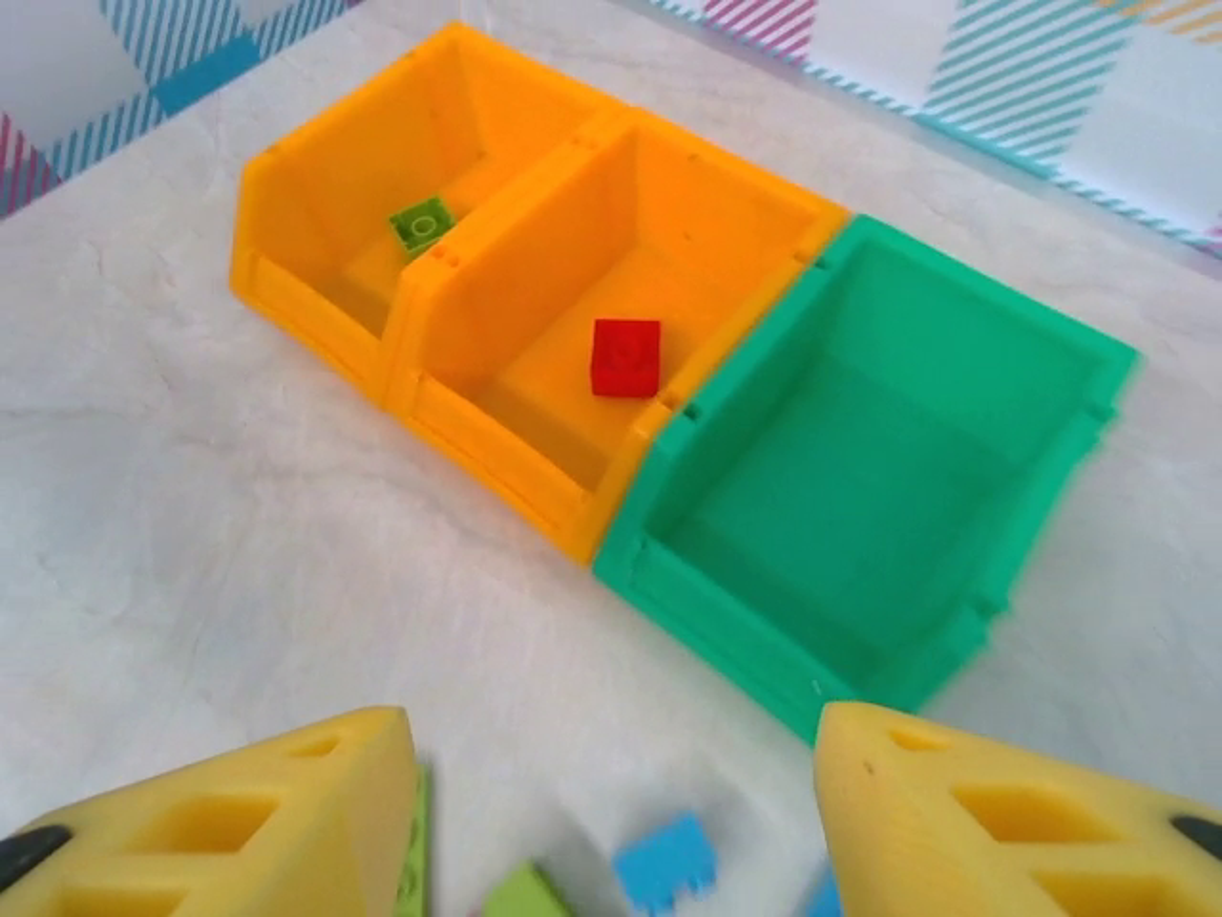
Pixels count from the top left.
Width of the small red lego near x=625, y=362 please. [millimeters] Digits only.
31
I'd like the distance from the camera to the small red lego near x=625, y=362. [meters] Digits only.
0.348
